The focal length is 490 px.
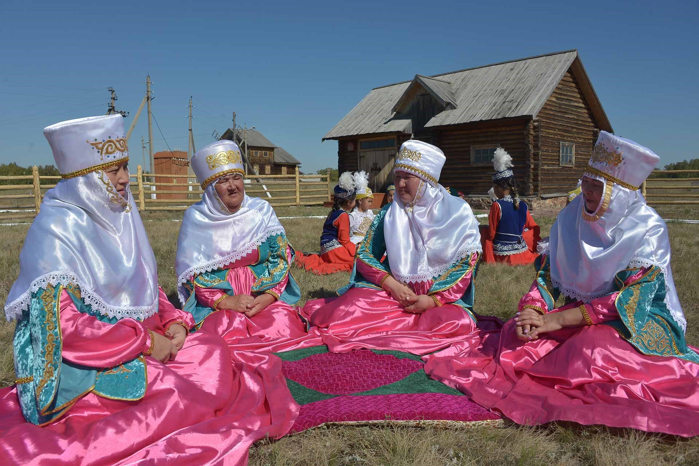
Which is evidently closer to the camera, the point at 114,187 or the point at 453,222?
the point at 114,187

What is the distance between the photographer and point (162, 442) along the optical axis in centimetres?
231

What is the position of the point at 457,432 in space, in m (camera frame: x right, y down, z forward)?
(0.62, 1.14, 2.77)

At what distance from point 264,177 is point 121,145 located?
19.5m

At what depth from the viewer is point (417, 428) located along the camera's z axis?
2.82 meters

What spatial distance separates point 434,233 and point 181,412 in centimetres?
270

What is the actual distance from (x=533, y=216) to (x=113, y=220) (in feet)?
48.4

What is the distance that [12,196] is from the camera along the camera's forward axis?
54.0 feet

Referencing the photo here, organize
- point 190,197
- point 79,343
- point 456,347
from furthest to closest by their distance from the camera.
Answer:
point 190,197
point 456,347
point 79,343

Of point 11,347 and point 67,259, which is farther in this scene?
point 11,347

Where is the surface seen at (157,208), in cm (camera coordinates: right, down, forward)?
(-748, -96, 1898)

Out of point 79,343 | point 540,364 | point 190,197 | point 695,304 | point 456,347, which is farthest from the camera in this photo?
point 190,197

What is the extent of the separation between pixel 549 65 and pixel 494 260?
13.4 metres

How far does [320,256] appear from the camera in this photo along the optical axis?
785 centimetres

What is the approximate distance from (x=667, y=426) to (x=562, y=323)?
874 mm

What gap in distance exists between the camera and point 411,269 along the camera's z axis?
445 centimetres

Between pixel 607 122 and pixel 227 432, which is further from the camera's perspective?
pixel 607 122

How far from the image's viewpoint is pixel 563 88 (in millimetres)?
18594

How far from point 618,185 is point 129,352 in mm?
3020

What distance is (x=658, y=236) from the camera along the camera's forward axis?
121 inches

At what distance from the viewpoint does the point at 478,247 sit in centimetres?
440

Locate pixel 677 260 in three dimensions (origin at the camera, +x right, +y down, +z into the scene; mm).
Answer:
(4986, 418, 7387)

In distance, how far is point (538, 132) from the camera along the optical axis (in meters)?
17.0
